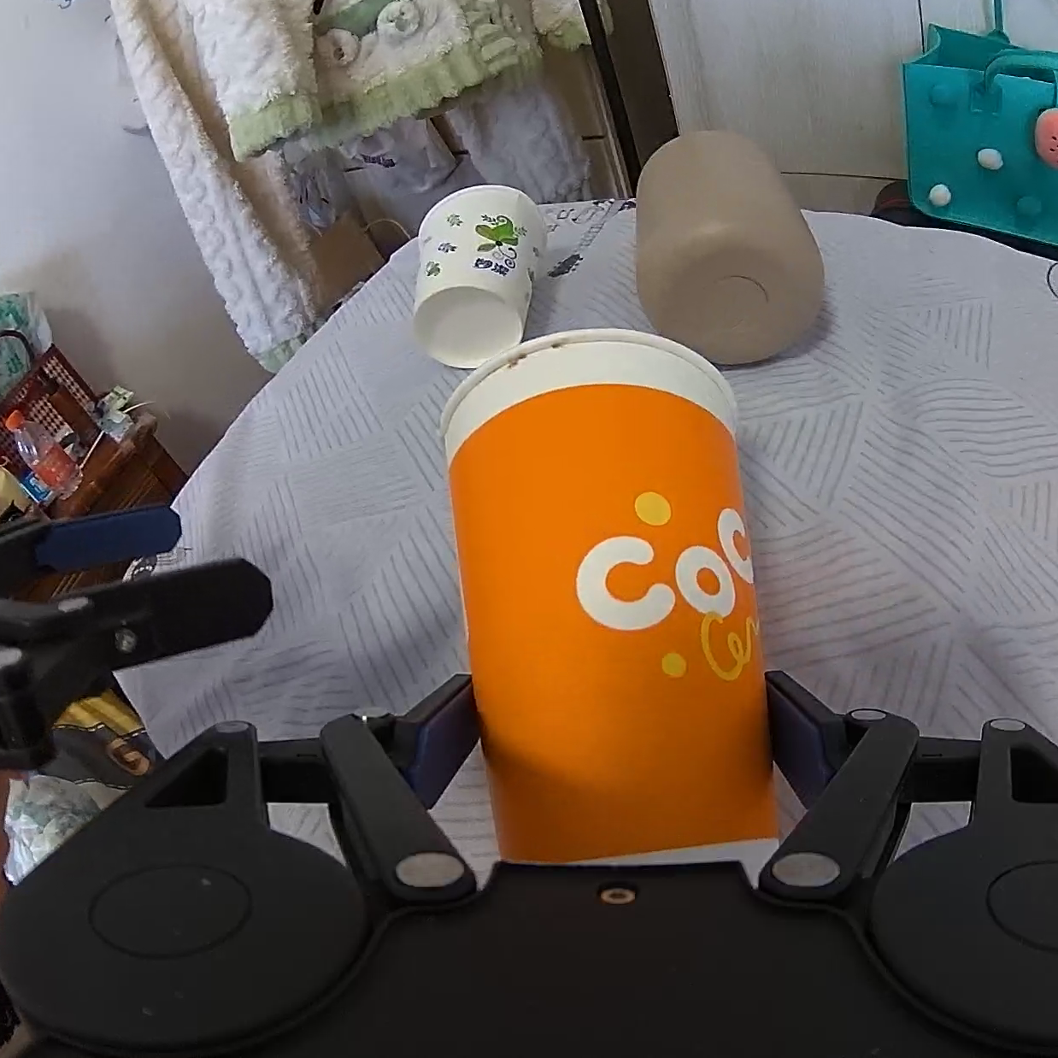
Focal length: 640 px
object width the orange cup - 6.0 cm
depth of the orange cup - 12.7 cm
